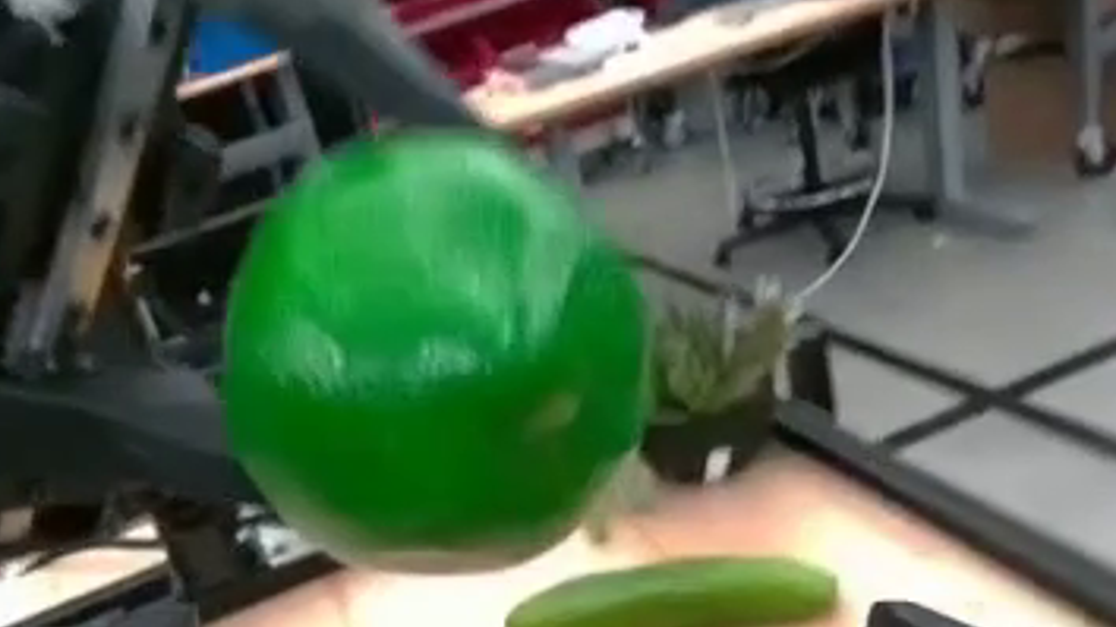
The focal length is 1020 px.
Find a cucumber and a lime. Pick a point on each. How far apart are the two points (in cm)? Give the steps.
Cucumber: at (673, 606), depth ≈ 49.9 cm
Lime: at (436, 357), depth ≈ 12.3 cm
Gap in the image plane ≈ 14.2 cm
Depth gap = 49.9 - 12.3 = 37.6 cm
Distance = sqrt(gap in the image plane^2 + depth gap^2) = sqrt(14.2^2 + 37.6^2) = 40.2 cm
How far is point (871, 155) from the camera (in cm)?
322.0
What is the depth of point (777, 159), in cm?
343.9
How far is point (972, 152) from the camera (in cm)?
328.8
